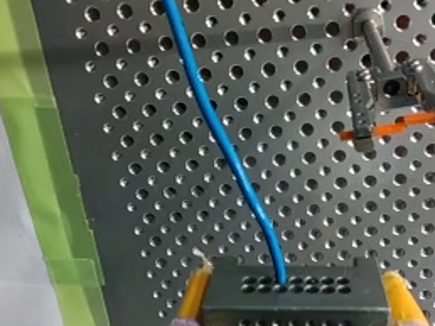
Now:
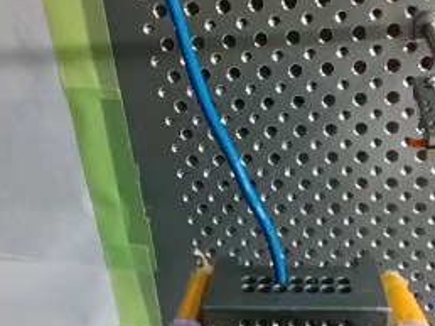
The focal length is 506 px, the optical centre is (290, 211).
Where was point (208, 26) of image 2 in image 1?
[143, 28]
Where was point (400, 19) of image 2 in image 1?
[338, 17]
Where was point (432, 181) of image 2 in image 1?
[381, 179]
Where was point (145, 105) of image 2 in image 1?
[82, 112]
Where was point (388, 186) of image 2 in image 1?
[338, 186]
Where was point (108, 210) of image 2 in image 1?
[50, 224]
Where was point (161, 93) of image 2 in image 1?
[97, 100]
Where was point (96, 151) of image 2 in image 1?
[33, 162]
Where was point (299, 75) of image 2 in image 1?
[240, 76]
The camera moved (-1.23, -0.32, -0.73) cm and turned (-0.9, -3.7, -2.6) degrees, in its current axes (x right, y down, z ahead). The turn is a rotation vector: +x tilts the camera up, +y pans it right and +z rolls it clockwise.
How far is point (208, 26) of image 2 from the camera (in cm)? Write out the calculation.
Match in image 1: (143, 28)
Lens distortion: small
Corrected for the turn = (143, 28) rotated by (0.9, 3.7, 2.6) degrees = (186, 16)
Disparity in x = 186 - 208 = -22 px
Pixels from centre = 186 - 290 = -104 px
Depth = (focal length · move right - pixels from centre · move ahead) / disparity = (506 · (-1.23) - (-104) · (-0.73)) / (-22) = (-622.38 - 75.92) / (-22) = -698.3 / (-22) = 31.7 cm
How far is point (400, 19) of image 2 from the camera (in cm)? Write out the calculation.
Match in image 1: (338, 17)
Lens distortion: small
Corrected for the turn = (338, 17) rotated by (0.9, 3.7, 2.6) degrees = (381, 9)
Disparity in x = 381 - 400 = -19 px
Pixels from centre = 381 - 290 = 91 px
Depth = (focal length · move right - pixels from centre · move ahead) / disparity = (506 · (-1.23) - 91 · (-0.73)) / (-19) = (-622.38 - (-66.43)) / (-19) = -555.95 / (-19) = 29.3 cm
